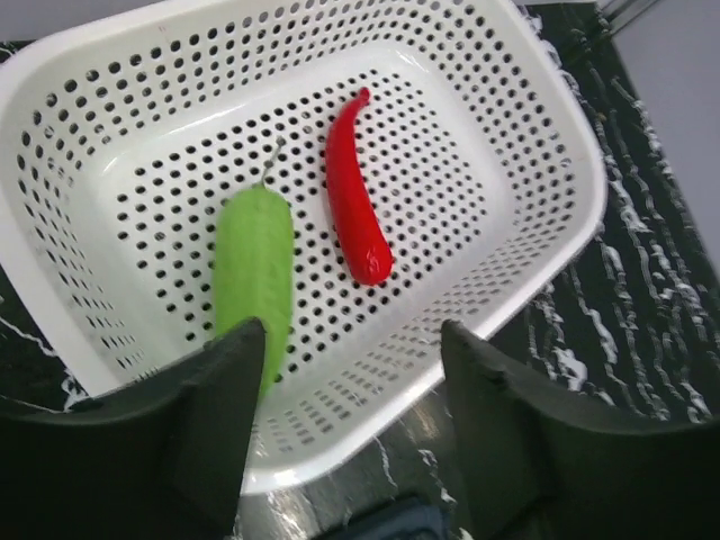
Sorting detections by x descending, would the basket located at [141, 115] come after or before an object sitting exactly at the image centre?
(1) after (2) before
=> (1)
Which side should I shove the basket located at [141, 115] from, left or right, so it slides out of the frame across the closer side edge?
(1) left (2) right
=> (2)
